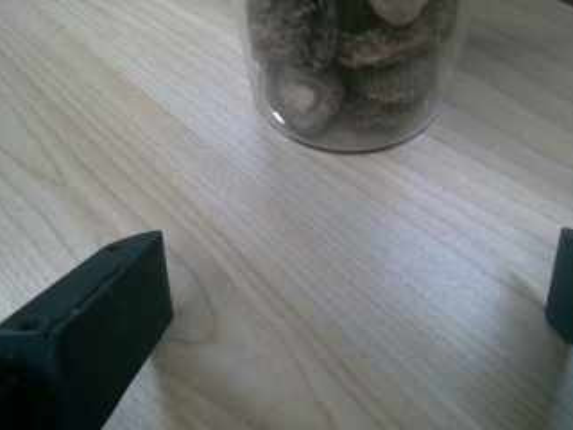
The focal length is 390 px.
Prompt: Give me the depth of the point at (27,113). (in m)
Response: I'd say 0.133 meters.

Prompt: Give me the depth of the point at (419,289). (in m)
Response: I'd say 0.096 meters.

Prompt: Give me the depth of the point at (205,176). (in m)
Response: I'd say 0.117 meters.

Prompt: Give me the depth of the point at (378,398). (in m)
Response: I'd say 0.086 meters.

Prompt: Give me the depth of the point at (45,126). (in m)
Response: I'd say 0.130 meters.

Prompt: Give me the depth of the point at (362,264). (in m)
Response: I'd say 0.100 meters.

